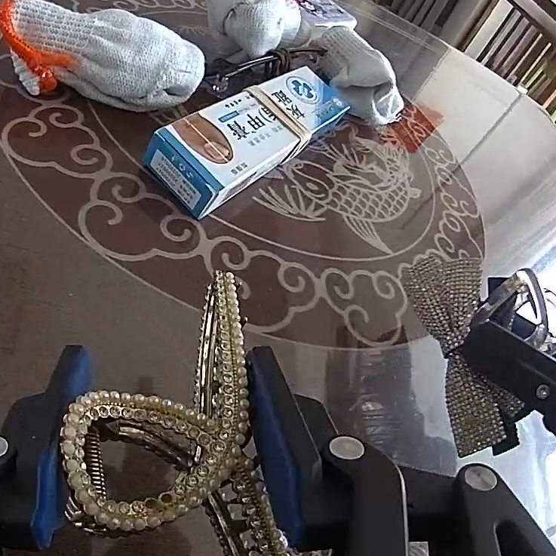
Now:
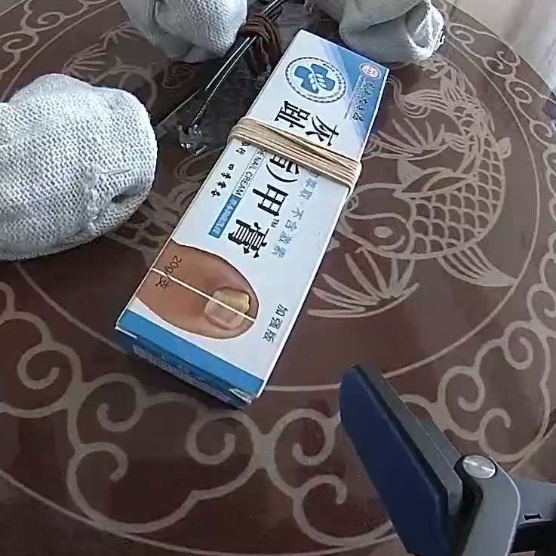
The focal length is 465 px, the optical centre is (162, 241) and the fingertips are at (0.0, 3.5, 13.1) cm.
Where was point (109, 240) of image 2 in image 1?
[148, 116]
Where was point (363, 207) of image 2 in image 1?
[304, 170]
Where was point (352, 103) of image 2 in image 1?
[318, 109]
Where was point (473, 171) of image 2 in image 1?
[385, 191]
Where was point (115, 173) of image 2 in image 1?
[179, 72]
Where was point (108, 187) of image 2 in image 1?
[172, 78]
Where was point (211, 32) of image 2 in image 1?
[253, 42]
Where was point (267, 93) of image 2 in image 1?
[272, 82]
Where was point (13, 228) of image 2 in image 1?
[112, 73]
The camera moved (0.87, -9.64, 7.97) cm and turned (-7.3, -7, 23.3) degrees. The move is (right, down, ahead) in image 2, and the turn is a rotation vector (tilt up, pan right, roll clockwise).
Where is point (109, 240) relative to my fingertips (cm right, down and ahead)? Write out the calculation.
Same point in image 1: (148, 116)
Lens distortion: small
With the camera's turn undone = (148, 116) rotated by (7.3, 7, -23.3) degrees = (141, 57)
Shift in y = 57 - 240 = -183 px
Pixels from centre = 57 - 241 = -184 px
Depth = (focal length * move down - pixels from centre * move ahead) / shift = (465 * (-9.64) - (-184) * 7.97) / (-183) = (-4482.6 - (-1466.48)) / (-183) = -3016.12 / (-183) = 16.5 cm
Right of the camera = (x - centre x) * depth / focal length = (109 - 162) * 16.5 / 465 = -1.9 cm
Down from the camera = (y - centre y) * depth / focal length = (240 - 241) * 16.5 / 465 = 0.0 cm
From the fingertips = (right, down, depth) - fingertips = (-1.9, 0.0, 16.5) - (0.0, 3.5, 13.1) = (-1.9, -3.5, 3.4) cm
Is that point where the fingertips would close? no
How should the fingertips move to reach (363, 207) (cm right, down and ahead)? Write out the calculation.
Same point in image 1: (304, 170)
Lens distortion: large, but it mostly cancels out here
With the camera's turn undone = (304, 170) rotated by (7.3, 7, -23.3) degrees = (318, 38)
Shift in y = 38 - 207 = -169 px
Pixels from centre = 38 - 241 = -203 px
Depth = (focal length * move down - pixels from centre * move ahead) / shift = (465 * (-9.64) - (-203) * 7.97) / (-169) = (-4482.6 - (-1617.91)) / (-169) = -2864.69 / (-169) = 17.0 cm
Right of the camera ≈ 7.9 cm
Down from the camera ≈ -1.3 cm
From the fingertips = (right, down, depth) - fingertips = (7.9, -1.3, 17.0) - (0.0, 3.5, 13.1) = (7.9, -4.8, 3.9) cm
Is that point where the fingertips would close? no
